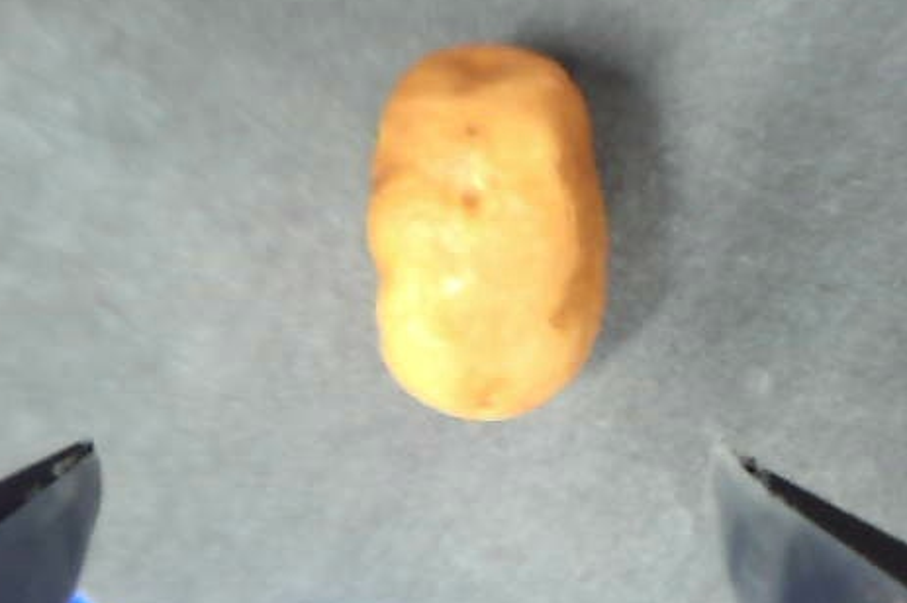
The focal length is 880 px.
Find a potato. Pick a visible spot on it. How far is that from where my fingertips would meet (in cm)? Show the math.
Where the fingertips would meet: at (422, 466), depth ≈ 13.4 cm
Potato: at (486, 230), depth ≈ 19.8 cm
Ahead = object depth - fingertip depth = 19.8 - 13.4 = 6.4 cm
Right of the fingertips ≈ 1.4 cm
Down from the fingertips ≈ -4.1 cm
Straight-line distance = √(ahead² + right² + down²) = √(6.4² + 1.4² + (-4.1)²) = 7.7 cm
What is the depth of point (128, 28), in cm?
28.4
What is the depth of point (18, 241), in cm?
29.2
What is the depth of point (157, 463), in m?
0.277
